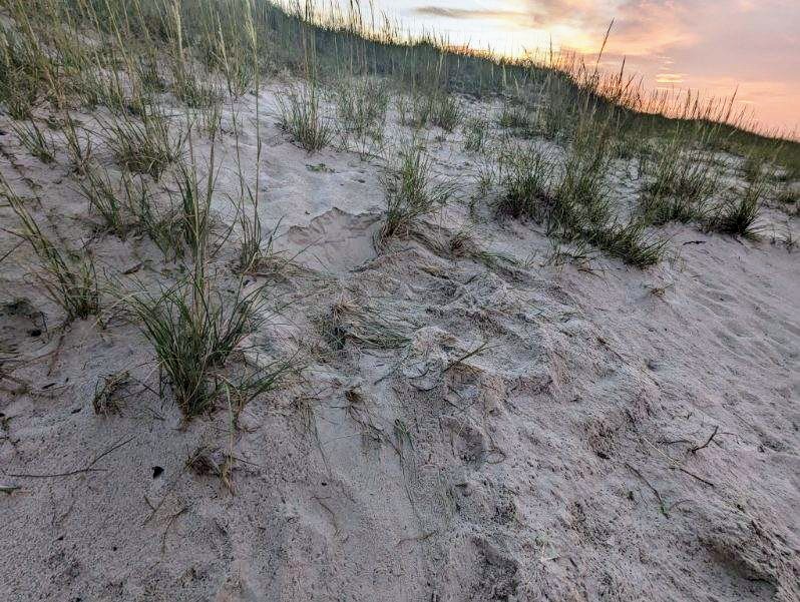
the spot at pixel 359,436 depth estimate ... 169 cm
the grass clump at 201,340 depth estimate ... 154 cm
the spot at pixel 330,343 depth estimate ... 202 cm
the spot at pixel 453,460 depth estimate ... 167 cm
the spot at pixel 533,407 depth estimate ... 191 cm
